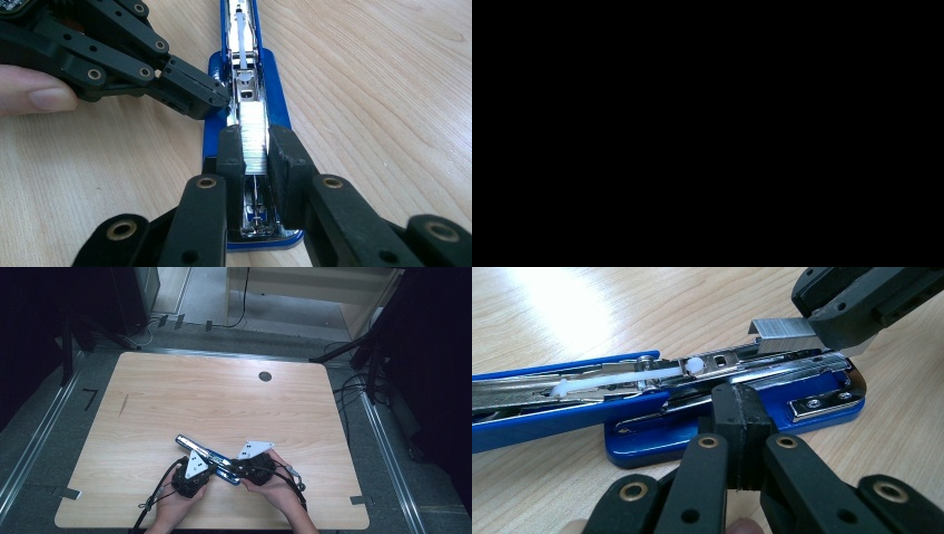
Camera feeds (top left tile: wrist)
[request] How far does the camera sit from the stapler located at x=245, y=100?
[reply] approximately 12.0 centimeters
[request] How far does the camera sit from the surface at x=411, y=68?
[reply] approximately 18.0 centimeters
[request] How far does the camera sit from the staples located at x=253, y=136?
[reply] approximately 9.8 centimeters
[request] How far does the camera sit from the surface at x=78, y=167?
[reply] approximately 15.6 centimeters
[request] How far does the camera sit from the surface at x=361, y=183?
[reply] approximately 14.5 centimeters
